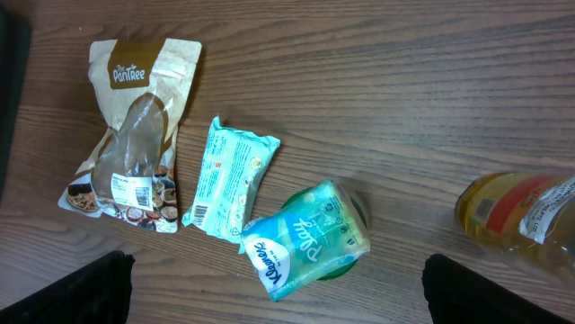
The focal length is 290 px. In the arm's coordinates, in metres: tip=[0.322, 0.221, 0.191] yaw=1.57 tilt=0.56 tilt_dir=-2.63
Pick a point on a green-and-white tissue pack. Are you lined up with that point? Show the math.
Green-and-white tissue pack: pixel (310, 238)
Where the gripper would land: (327, 225)
Offset right in the image ≈ -0.011 m
Offset up in the image ≈ -0.008 m
Image right, in the arm's axes = (cos(yaw), sin(yaw)) = (cos(1.57), sin(1.57)) = (0.001, 1.000)
Image up, in the arm's axes = (-sin(yaw), cos(yaw)) = (-1.000, 0.001)
Move = offset right × image right + offset up × image up = -0.011 × (0.001, 1.000) + (-0.008) × (-1.000, 0.001) = (0.008, -0.011) m
Target = tip + move = (0.322, 0.221) + (0.008, -0.011) = (0.330, 0.210) m
Distance to move = √(0.008² + (-0.011)²) = 0.014 m
Lined up (within 0.02 m)? 0.014 < 0.02, so yes
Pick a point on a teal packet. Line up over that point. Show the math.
Teal packet: pixel (229, 175)
Where the gripper would land: (327, 225)
Offset right in the image ≈ -0.114 m
Offset up in the image ≈ 0.030 m
Image right, in the arm's axes = (cos(yaw), sin(yaw)) = (cos(1.57), sin(1.57)) = (0.001, 1.000)
Image up, in the arm's axes = (-sin(yaw), cos(yaw)) = (-1.000, 0.001)
Move = offset right × image right + offset up × image up = -0.114 × (0.001, 1.000) + 0.030 × (-1.000, 0.001) = (-0.030, -0.114) m
Target = tip + move = (0.322, 0.221) + (-0.030, -0.114) = (0.292, 0.107) m
Distance to move = √((-0.030)² + (-0.114)²) = 0.118 m
Lined up already (within 0.02 m)? 0.118 ≥ 0.02, so no
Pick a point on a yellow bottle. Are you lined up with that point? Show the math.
Yellow bottle: pixel (526, 216)
Where the gripper would land: (327, 225)
Offset right in the image ≈ 0.099 m
Offset up in the image ≈ 0.011 m
Image right, in the arm's axes = (cos(yaw), sin(yaw)) = (cos(1.57), sin(1.57)) = (0.001, 1.000)
Image up, in the arm's axes = (-sin(yaw), cos(yaw)) = (-1.000, 0.001)
Move = offset right × image right + offset up × image up = 0.099 × (0.001, 1.000) + 0.011 × (-1.000, 0.001) = (-0.011, 0.099) m
Target = tip + move = (0.322, 0.221) + (-0.011, 0.099) = (0.311, 0.320) m
Distance to move = √((-0.011)² + 0.099²) = 0.100 m
Lined up (within 0.02 m)? 0.100 ≥ 0.02, so no
